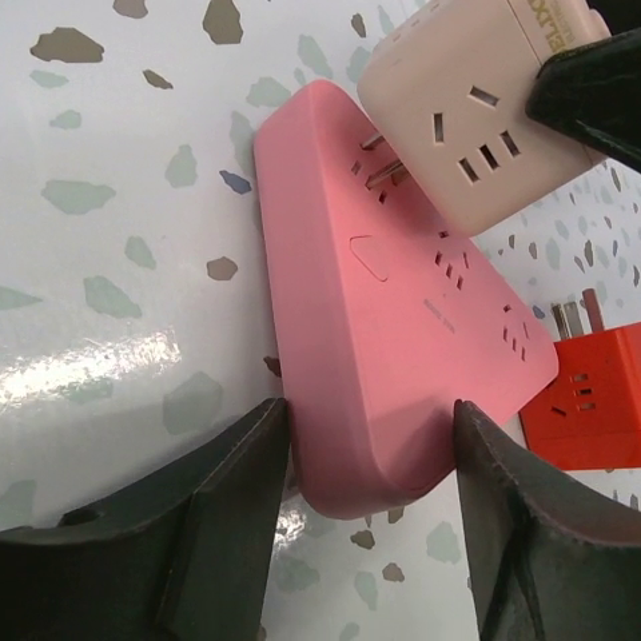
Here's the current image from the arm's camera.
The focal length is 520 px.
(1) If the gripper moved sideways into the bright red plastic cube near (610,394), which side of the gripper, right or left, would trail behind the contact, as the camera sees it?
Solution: Left
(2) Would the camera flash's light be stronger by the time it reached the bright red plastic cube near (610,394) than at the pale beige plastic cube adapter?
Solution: No
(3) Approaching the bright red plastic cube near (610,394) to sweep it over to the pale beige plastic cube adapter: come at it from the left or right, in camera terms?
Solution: Right
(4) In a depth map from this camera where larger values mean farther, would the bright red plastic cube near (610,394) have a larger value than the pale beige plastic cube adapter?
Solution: Yes
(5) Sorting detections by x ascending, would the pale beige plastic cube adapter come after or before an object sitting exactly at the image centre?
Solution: After
